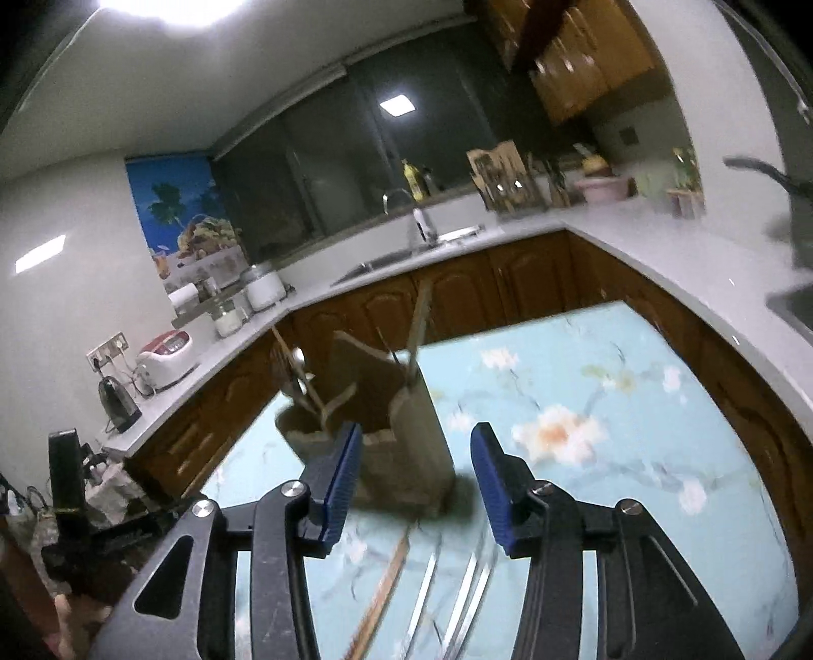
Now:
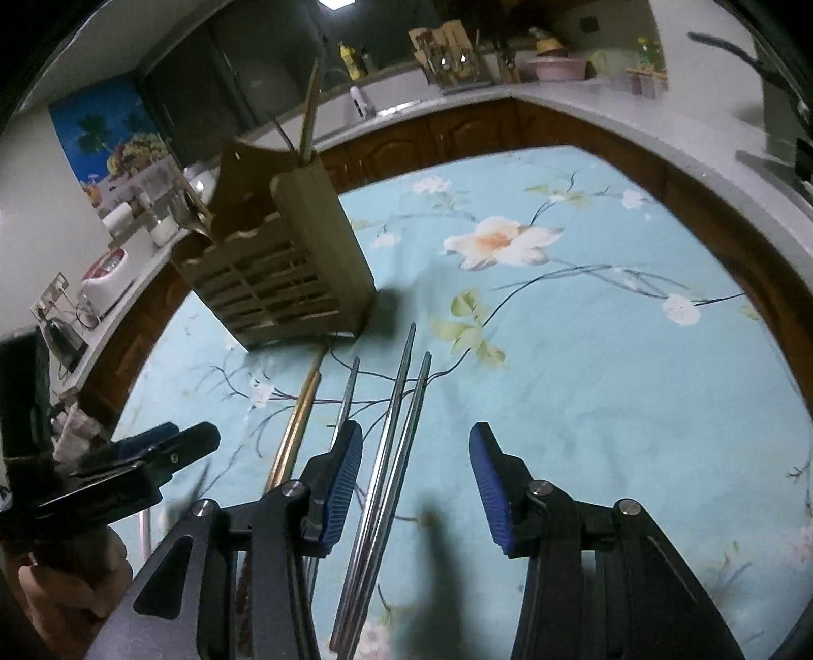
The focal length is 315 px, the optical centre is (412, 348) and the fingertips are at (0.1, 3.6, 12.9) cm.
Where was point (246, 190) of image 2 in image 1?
[351, 380]
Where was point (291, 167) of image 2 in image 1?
[400, 382]
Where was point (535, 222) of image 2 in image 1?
[590, 414]
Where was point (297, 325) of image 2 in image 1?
[388, 500]
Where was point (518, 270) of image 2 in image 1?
[572, 468]
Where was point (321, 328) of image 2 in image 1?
[408, 503]
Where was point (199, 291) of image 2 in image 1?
[298, 454]
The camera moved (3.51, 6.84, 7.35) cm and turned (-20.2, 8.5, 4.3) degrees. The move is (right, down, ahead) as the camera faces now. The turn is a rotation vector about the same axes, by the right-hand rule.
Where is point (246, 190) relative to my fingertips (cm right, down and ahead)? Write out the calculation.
Match in image 1: (351, 380)
Lens distortion: too large to triangulate
Estimated depth: about 22.0 cm
Right of the camera: about -14.5 cm
Down from the camera: about -13.8 cm
From the fingertips = (right, down, depth) - fingertips = (-14.5, -13.8, 22.0) - (0.1, 3.6, 12.9) = (-14.6, -17.4, 9.1) cm
Between the fingers? no
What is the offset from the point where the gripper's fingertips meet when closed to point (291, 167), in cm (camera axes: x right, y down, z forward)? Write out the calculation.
Match in image 1: (400, 382)
Lens distortion: too large to triangulate
Estimated depth: about 20.2 cm
Right of the camera: about -9.5 cm
Down from the camera: about -14.1 cm
From the fingertips = (right, down, depth) - fingertips = (-9.5, -14.1, 20.2) - (0.1, 3.6, 12.9) = (-9.6, -17.7, 7.3) cm
Between the fingers? no
